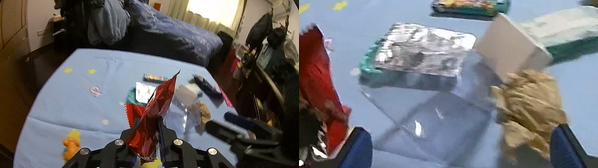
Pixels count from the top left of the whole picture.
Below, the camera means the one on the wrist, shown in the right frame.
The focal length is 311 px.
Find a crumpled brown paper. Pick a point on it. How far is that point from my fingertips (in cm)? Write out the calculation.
Where the fingertips would meet: pixel (465, 135), depth ≈ 12.9 cm
Crumpled brown paper: pixel (529, 111), depth ≈ 17.6 cm
Forward = object depth − fingertip depth = 17.6 − 12.9 = 4.7 cm
Right of the fingertips ≈ 3.8 cm
Down from the fingertips ≈ -0.1 cm
Distance = √(forward² + right² + down²) = √(4.7² + 3.8² + (-0.1)²) = 6.0 cm
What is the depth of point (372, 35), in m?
0.319
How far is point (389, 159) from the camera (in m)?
0.206
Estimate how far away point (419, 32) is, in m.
0.282
